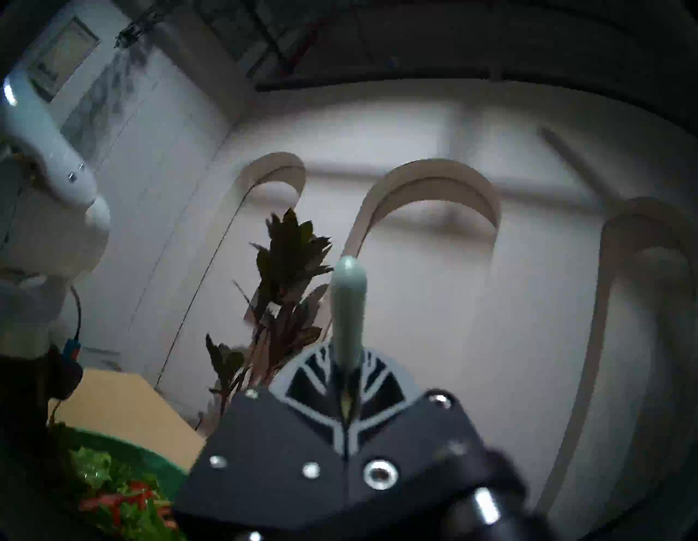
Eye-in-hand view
### the depth at pixel (465,267), in m? Answer in JSON.
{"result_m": 1.48}

### what is distance of pixel (412,26) to the camera
Report lengths in m. Answer in JSON.
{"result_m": 2.36}

### Which object, pixel (470,34) or pixel (409,134), has more distance to the camera? Answer in JSON.
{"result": "pixel (470,34)"}

